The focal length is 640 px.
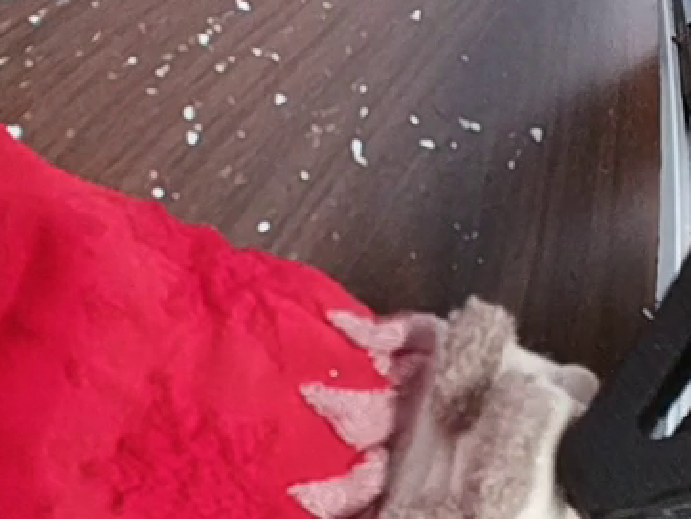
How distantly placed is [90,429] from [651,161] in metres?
0.24

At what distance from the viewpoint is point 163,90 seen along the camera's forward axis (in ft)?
0.40

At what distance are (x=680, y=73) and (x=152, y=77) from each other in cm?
32.7

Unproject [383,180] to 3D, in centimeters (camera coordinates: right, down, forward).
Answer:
(0.9, -1.8, 14.6)

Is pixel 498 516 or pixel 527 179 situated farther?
pixel 527 179

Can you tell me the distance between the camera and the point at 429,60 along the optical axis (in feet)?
0.59

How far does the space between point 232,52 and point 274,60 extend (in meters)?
0.01

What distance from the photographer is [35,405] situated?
0.07 m

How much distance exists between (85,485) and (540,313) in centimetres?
11.9

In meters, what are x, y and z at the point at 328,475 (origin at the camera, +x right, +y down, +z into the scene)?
(-0.003, 0.032, 0.092)

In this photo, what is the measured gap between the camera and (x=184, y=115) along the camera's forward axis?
4.82 inches

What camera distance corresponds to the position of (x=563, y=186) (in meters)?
0.19

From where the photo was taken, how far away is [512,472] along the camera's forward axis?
0.285 ft

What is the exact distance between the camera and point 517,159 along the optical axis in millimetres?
183

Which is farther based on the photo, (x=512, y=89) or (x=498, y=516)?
(x=512, y=89)

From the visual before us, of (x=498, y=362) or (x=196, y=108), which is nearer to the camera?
(x=498, y=362)

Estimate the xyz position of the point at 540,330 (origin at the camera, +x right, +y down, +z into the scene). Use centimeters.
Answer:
(4.9, 1.7, 15.6)

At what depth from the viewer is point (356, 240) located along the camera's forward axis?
13.3cm

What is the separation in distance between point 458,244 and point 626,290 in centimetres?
7.4

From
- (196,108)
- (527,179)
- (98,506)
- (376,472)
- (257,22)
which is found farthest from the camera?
(527,179)

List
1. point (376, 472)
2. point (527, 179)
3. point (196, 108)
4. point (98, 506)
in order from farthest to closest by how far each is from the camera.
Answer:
1. point (527, 179)
2. point (196, 108)
3. point (376, 472)
4. point (98, 506)

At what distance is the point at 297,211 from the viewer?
0.419ft

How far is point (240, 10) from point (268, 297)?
8.0 centimetres
